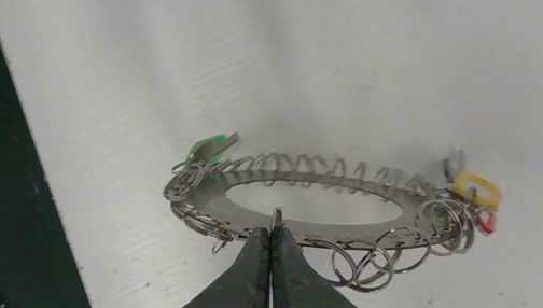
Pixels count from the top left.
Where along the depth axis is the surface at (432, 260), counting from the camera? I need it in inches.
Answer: ~11.7 inches
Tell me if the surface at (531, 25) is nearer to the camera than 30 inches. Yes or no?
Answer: Yes
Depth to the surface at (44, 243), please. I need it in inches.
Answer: ~12.3 inches
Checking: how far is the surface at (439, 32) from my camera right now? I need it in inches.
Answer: ~12.5 inches
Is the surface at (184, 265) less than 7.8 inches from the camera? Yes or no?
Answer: No
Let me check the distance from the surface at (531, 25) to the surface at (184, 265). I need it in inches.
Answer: ~11.1 inches
